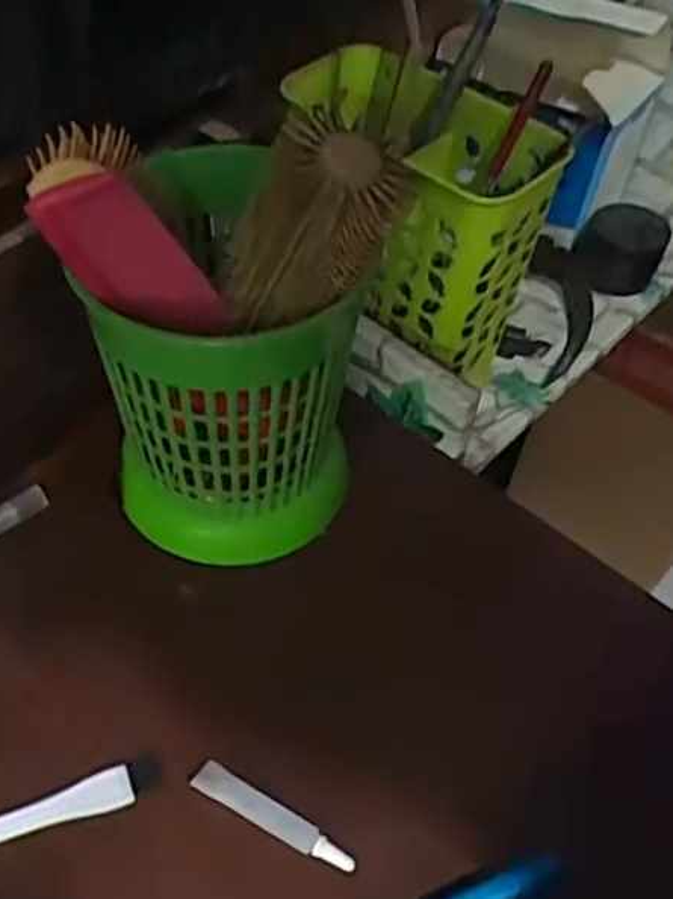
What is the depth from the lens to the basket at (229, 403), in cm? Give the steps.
Edges: (213, 144), (213, 564)
Real size parallel to the image plane ≈ 18.8 cm
Apparent size = 564 - 144 = 420 px
Focal length ≈ 860 px
Distance from the camera = focal length × real size / apparent size = 860 × 18.8 / 420 = 38.5 cm
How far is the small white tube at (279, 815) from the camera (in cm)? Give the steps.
Edges: (196, 770), (354, 871)
Real size parallel to the image plane ≈ 7.3 cm
Apparent size = √((354 - 196)² + (871 - 770)²) = 188 px
Distance from the camera = focal length × real size / apparent size = 860 × 7.3 / 188 = 33.4 cm
